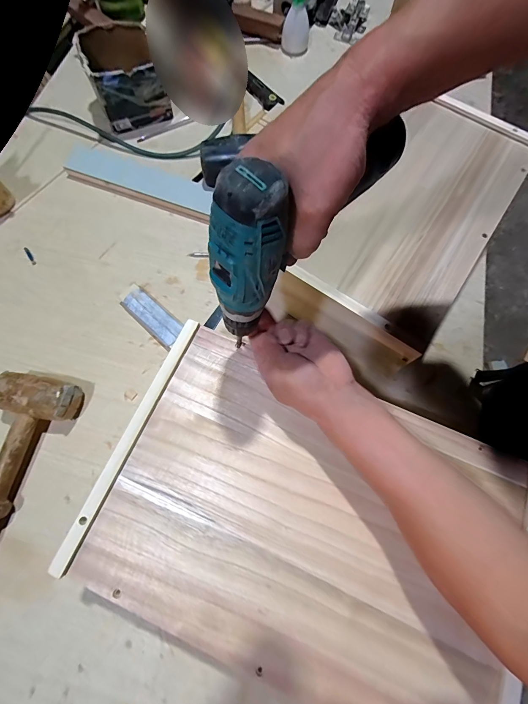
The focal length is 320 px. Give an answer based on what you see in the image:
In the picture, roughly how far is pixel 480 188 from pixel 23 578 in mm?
903

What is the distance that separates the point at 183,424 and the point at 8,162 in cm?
74.7

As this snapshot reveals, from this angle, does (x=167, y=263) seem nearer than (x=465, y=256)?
No

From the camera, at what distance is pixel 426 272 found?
18.44 inches

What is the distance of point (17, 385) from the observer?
0.460 metres

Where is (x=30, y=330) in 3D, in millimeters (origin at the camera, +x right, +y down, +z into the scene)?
(-404, -37, 556)

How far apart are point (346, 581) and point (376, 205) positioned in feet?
1.651

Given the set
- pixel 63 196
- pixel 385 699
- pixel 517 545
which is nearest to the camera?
pixel 517 545

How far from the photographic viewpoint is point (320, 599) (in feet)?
1.097

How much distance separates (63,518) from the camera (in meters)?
0.460

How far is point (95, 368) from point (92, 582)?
0.305 metres

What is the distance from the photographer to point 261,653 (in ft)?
1.044

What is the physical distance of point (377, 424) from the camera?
1.036 ft

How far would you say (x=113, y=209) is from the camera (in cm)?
64.8

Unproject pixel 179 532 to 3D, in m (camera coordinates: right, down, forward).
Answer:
(-0.092, 0.196, 0.351)

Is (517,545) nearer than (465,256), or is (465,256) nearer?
(517,545)

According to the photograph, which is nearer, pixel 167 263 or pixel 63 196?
pixel 167 263

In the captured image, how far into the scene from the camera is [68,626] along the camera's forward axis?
416mm

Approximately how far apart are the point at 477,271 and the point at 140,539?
26.87 inches

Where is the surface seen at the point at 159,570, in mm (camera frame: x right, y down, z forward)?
(-110, 230, 338)

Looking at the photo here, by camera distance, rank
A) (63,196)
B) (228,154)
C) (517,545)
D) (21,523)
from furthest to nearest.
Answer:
(63,196) > (228,154) > (21,523) > (517,545)

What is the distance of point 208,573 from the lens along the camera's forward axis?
1.110 feet

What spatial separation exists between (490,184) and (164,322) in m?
0.593
